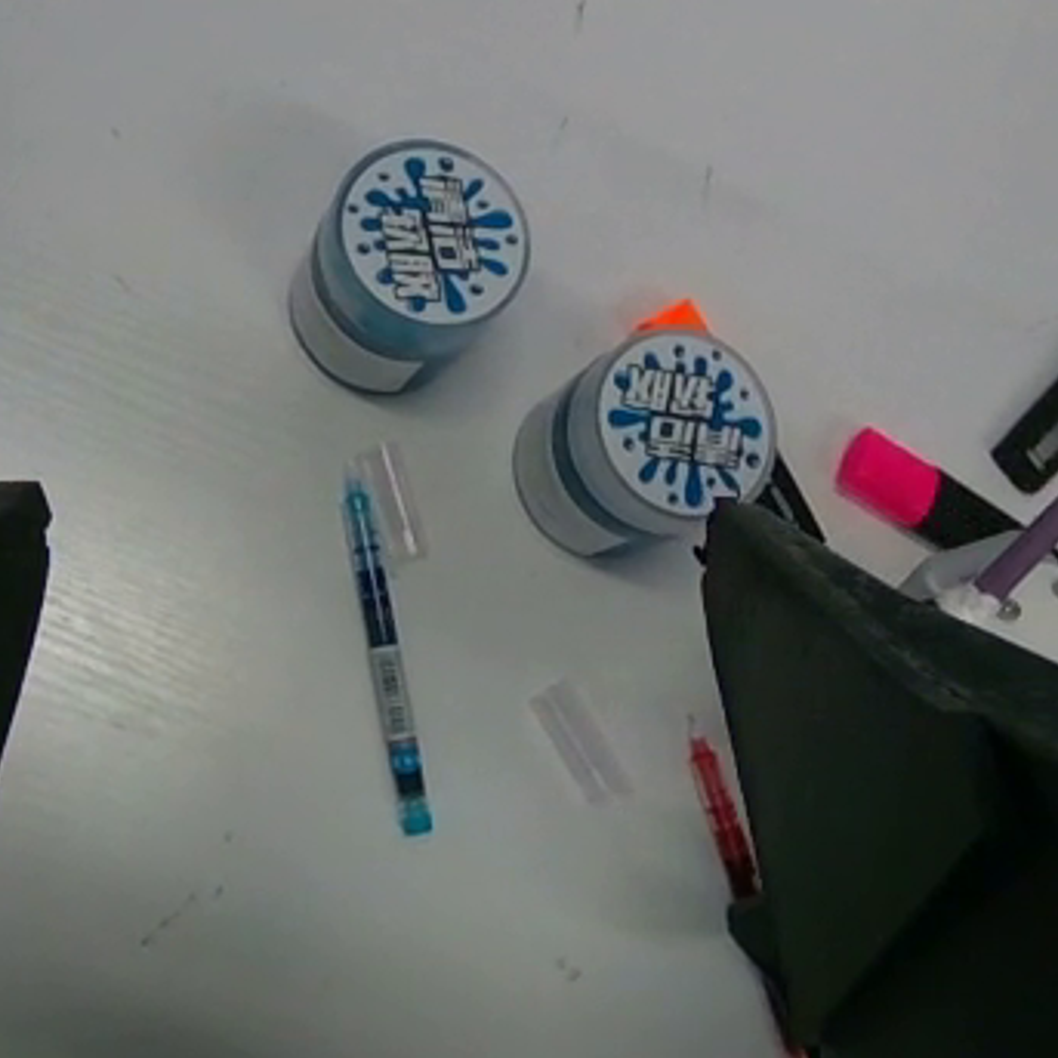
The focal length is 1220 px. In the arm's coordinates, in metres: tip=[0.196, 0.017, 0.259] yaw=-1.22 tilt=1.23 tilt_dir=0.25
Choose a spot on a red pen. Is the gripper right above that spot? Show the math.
Red pen: at (707, 788)
Spot straight below the gripper: (173, 688)
Gap right in the image: about 0.183 m
Gap up in the image: about -0.027 m
Image right, in the arm's axes = (cos(yaw), sin(yaw)) = (cos(-1.22), sin(-1.22)) = (0.344, -0.939)
Image up, in the arm's axes = (-sin(yaw), cos(yaw)) = (0.939, 0.344)
Move = gap right * image right + gap up * image up = 0.183 * (0.344, -0.939) + (-0.027) * (0.939, 0.344) = (0.038, -0.181) m
Target = tip + move = (0.196, 0.017) + (0.038, -0.181) = (0.234, -0.164) m
Distance to move = sqrt(0.038^2 + (-0.181)^2) = 0.185 m
Lined up (within 0.02 m)? 0.185 >= 0.02, so no
